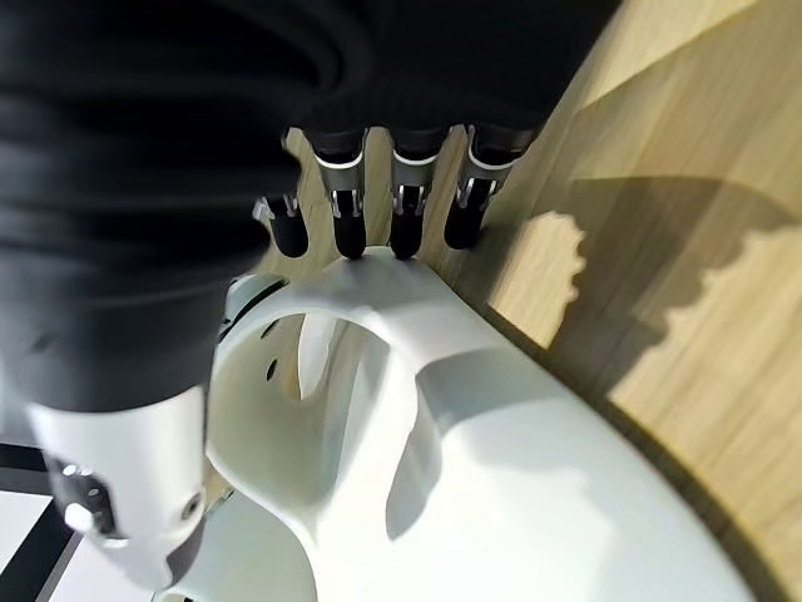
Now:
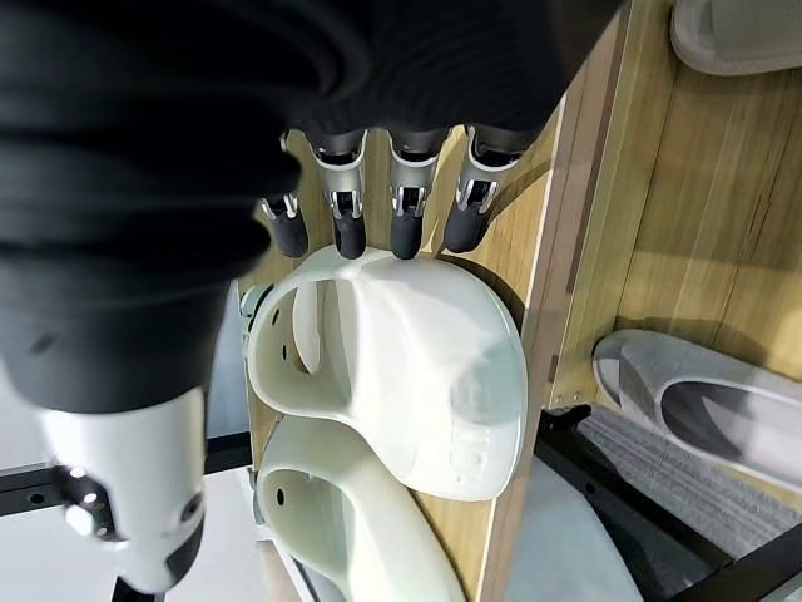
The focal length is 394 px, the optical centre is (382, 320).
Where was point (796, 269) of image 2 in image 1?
out of view
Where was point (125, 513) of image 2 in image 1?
on the gripper
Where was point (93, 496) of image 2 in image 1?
on the gripper
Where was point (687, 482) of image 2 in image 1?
out of view
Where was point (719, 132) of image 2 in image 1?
out of view
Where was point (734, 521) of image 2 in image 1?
out of view
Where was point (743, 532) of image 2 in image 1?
out of view
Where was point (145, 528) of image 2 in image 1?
on the gripper
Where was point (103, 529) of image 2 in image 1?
on the gripper
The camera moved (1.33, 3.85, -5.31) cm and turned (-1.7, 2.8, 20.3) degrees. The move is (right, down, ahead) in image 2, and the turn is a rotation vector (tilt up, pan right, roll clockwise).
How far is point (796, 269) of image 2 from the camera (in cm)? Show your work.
In image 1: out of view, so can't triangulate
Depth by eye ≈ 31.8 cm
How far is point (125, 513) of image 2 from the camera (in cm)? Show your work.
In image 1: it moves with the camera, so can't triangulate
Depth by eye ≈ 6.8 cm
